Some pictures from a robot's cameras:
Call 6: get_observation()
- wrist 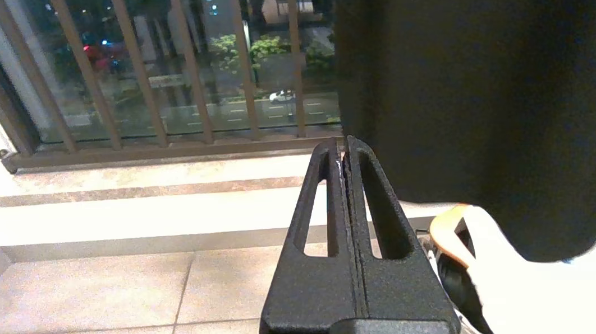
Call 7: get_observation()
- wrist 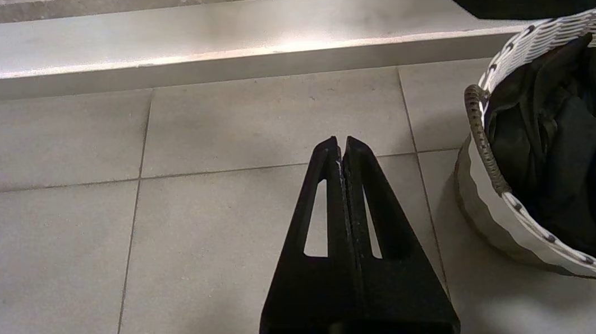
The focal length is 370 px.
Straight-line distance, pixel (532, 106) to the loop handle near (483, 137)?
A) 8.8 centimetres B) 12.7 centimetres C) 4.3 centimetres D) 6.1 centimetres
B) 12.7 centimetres
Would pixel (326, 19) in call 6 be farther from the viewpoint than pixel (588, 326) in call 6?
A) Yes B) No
A) Yes
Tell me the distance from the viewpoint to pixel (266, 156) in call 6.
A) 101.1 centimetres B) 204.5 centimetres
A) 101.1 centimetres
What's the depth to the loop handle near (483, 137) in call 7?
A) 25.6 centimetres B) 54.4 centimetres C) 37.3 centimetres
C) 37.3 centimetres
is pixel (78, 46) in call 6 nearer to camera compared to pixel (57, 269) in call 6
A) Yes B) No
A) Yes
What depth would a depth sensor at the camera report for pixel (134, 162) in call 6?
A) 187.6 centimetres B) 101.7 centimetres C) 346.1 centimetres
B) 101.7 centimetres
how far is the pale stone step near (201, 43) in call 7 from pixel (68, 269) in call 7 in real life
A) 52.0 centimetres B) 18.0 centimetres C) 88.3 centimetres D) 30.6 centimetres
A) 52.0 centimetres
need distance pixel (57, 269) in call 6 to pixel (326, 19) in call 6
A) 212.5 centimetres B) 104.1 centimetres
B) 104.1 centimetres
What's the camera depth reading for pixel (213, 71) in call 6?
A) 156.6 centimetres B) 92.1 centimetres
B) 92.1 centimetres
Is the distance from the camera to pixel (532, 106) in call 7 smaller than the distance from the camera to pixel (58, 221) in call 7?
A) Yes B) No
A) Yes
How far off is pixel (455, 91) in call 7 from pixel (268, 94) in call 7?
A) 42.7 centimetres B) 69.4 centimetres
A) 42.7 centimetres
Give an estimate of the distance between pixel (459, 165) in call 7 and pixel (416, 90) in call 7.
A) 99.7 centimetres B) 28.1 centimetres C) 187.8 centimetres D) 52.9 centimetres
B) 28.1 centimetres
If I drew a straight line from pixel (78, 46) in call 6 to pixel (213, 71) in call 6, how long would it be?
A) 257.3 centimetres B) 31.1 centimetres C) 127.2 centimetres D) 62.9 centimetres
B) 31.1 centimetres
